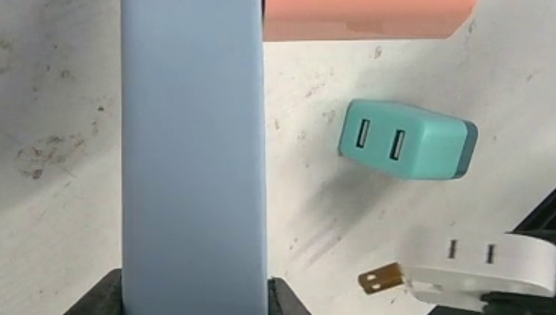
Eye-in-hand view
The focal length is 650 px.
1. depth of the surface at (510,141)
around 0.426 m
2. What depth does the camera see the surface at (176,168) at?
around 0.118 m
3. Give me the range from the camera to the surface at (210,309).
around 0.115 m
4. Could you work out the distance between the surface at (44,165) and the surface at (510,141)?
around 0.320 m
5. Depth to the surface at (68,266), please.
around 0.206 m
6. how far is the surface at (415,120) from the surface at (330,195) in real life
around 0.055 m
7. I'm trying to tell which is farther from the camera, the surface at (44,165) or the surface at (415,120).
the surface at (415,120)
